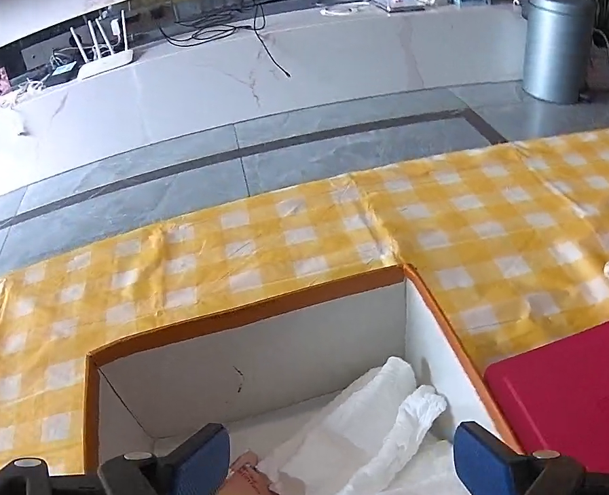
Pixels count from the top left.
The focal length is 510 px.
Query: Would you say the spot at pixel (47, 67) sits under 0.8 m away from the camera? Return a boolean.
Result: False
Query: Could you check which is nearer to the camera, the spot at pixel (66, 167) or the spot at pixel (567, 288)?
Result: The spot at pixel (567, 288)
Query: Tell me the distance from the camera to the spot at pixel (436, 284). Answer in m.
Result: About 0.43 m
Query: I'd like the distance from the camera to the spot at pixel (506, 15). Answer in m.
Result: About 1.59 m
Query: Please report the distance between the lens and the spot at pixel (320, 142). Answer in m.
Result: About 1.48 m
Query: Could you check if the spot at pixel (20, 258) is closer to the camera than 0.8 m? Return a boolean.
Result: False
